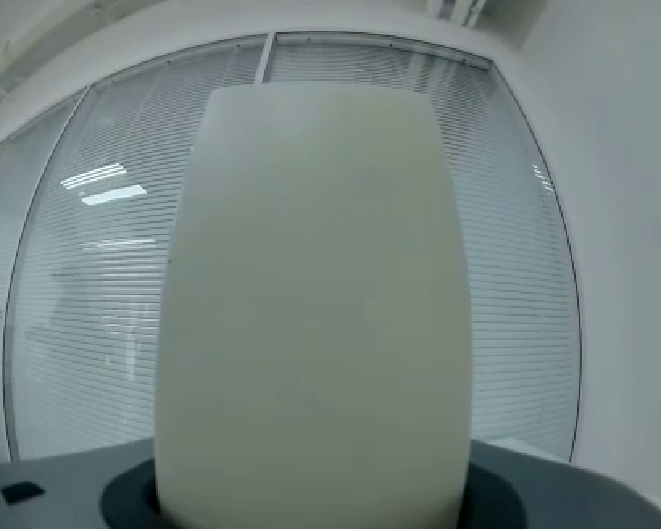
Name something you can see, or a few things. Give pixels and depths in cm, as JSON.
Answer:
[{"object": "board", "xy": [313, 320], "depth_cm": 5.5}]

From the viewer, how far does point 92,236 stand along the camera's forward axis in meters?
0.625

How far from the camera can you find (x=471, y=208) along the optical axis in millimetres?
684

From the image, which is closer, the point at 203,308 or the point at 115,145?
the point at 203,308

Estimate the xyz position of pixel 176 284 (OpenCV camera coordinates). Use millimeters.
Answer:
(-39, 4, 55)

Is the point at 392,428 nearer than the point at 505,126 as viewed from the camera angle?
Yes

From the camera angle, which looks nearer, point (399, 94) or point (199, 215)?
point (199, 215)

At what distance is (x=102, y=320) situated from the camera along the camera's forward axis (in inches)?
21.41

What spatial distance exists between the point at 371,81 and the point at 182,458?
1116 mm

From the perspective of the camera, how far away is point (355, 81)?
84.1 centimetres

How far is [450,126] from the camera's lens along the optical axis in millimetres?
784

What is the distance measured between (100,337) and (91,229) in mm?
394

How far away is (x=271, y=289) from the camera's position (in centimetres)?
5.6

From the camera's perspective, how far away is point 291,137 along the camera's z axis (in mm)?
72

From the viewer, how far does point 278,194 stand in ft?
0.214

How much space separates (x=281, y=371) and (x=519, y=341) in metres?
0.772

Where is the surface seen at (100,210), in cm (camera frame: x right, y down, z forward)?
(-80.1, -22.3, 65.4)

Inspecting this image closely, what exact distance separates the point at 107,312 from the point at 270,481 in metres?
0.835
